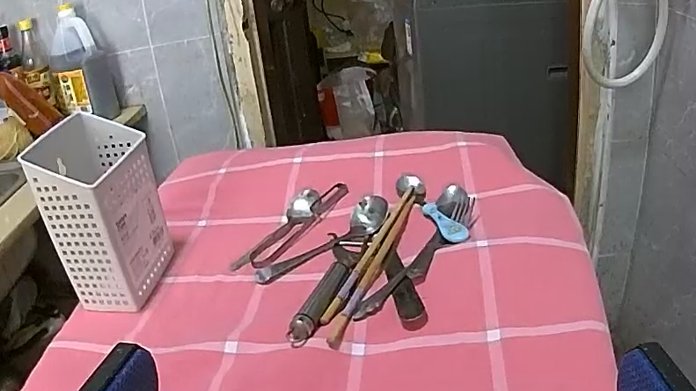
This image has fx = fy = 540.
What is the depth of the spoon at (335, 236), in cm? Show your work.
Physical size ≈ 14.0 cm
Edges: (273, 279), (387, 202)
Size in the image = √((387 - 273)² + (279 - 202)²) = 138 px
Depth = focal length × physical size / size in the image = 540 × 14.0 / 138 = 54.8 cm
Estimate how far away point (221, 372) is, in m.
0.381
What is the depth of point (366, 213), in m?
0.550
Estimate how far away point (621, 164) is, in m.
1.107
